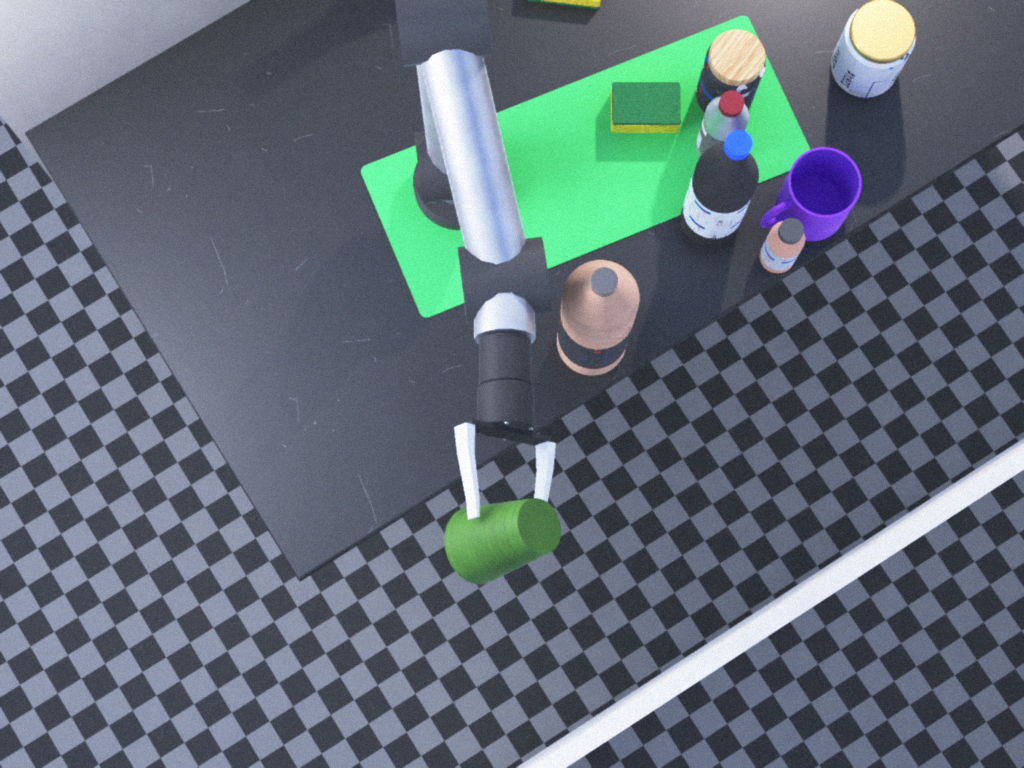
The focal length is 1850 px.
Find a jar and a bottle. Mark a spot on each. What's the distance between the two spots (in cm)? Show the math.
Jar: pixel (873, 48), depth ≈ 228.4 cm
Bottle: pixel (720, 191), depth ≈ 216.6 cm
Offset across the image ≈ 27.6 cm
Depth offset = 228.4 - 216.6 = 11.8 cm
Distance = √(offset across the image² + depth offset²) = √(27.6² + 11.8²) = 30.0 cm
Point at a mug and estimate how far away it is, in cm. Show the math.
Location: (817, 193)
Edge pixels: (785, 179), (846, 215)
Size in pixels = √((846 - 785)² + (215 - 179)²) = 71 px
Real size ≈ 9.1 cm
Depth = focal length · real size / size in pixels = 1850 · 9.1 / 71 = 237.1 cm
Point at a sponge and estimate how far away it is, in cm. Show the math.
Location: (645, 107)
Edge pixels: (611, 107), (680, 107)
Size in pixels = 680 - 611 = 69 px
Real size ≈ 8.8 cm
Depth = focal length · real size / size in pixels = 1850 · 8.8 / 69 = 235.9 cm
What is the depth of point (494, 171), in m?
2.02
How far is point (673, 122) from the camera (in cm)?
236.0
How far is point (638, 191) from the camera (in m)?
2.38
